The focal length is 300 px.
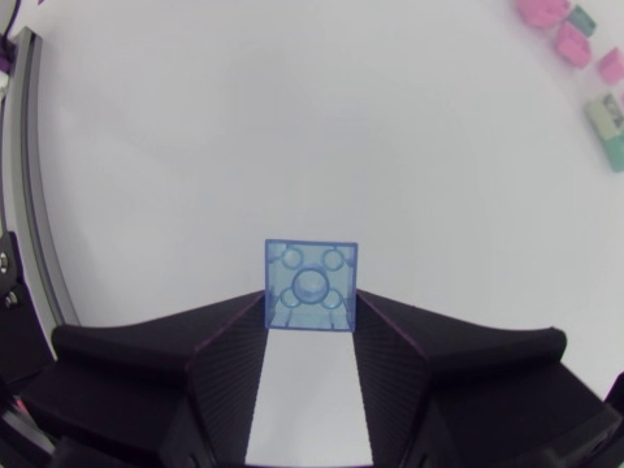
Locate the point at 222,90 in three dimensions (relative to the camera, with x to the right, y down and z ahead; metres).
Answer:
(-0.057, -0.090, 0.165)

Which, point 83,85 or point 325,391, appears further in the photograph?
point 83,85

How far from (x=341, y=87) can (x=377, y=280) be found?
0.373 ft

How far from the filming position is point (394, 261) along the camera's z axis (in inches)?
6.08

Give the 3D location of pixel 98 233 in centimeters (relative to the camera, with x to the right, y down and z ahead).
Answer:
(-14.6, 0.2, 16.5)

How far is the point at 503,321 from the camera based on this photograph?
149 millimetres

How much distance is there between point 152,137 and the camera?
0.166m

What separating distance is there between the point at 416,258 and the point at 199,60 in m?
0.189

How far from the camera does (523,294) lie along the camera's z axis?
0.489ft

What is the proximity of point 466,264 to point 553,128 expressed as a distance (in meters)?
0.129

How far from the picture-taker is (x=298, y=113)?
0.530 feet

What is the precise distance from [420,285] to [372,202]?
0.053m

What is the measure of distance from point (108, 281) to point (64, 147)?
0.399ft

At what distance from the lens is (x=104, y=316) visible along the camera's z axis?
0.530ft

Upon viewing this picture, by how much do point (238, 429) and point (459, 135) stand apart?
0.596 ft

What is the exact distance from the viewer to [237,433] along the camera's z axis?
0.070m

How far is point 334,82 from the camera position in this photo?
0.162 metres

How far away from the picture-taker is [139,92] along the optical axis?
0.169 metres

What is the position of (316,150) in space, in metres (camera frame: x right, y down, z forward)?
(0.003, -0.046, 0.160)
